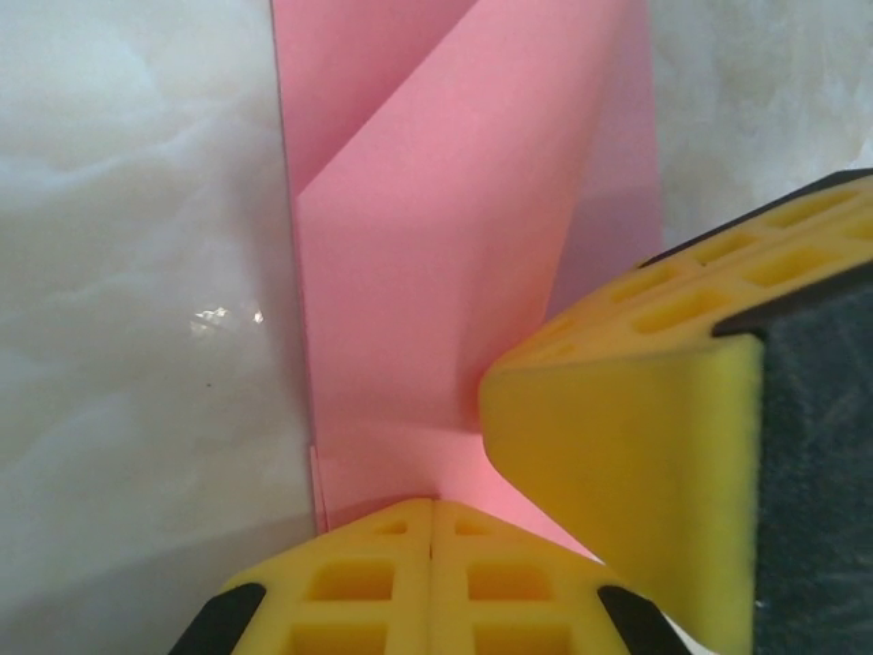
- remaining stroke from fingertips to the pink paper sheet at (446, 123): 0.033 meters
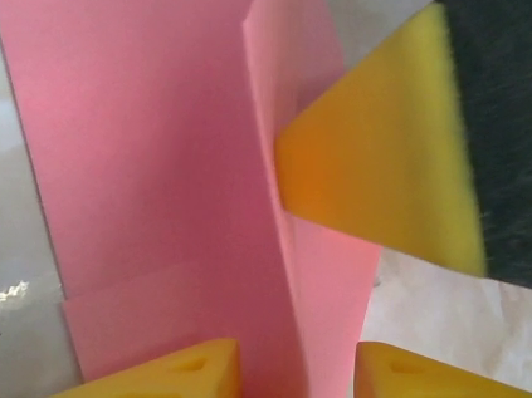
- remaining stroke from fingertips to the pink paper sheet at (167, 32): 0.045 meters
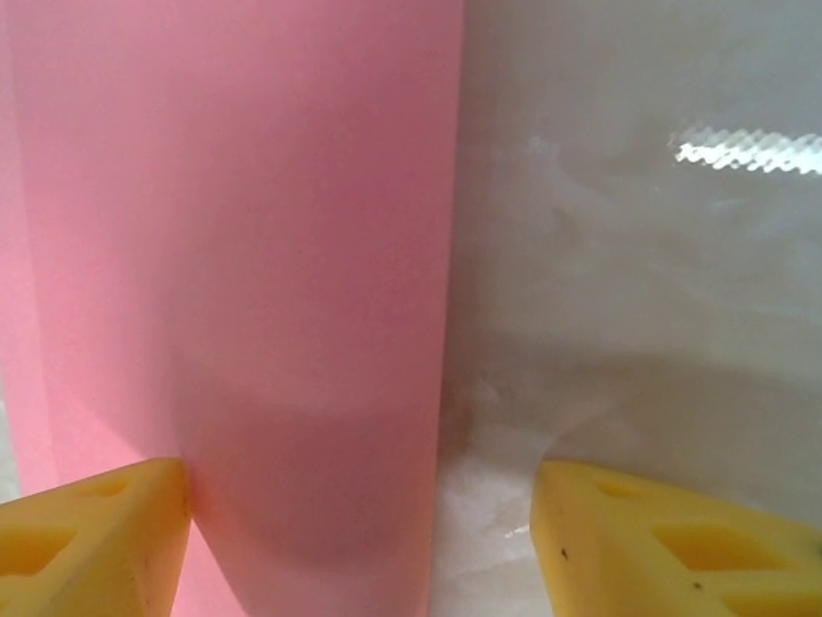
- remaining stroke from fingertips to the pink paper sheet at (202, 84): 0.015 meters
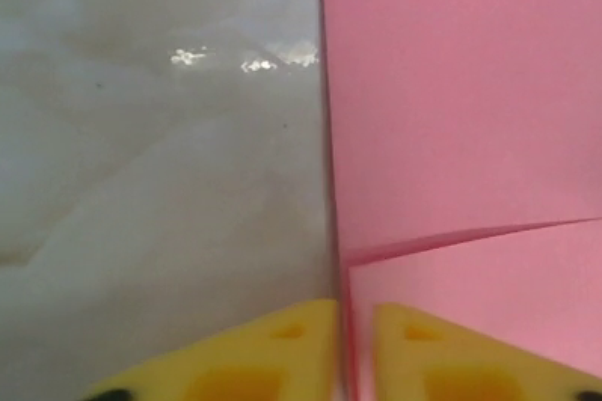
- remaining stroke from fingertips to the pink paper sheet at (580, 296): 0.027 meters
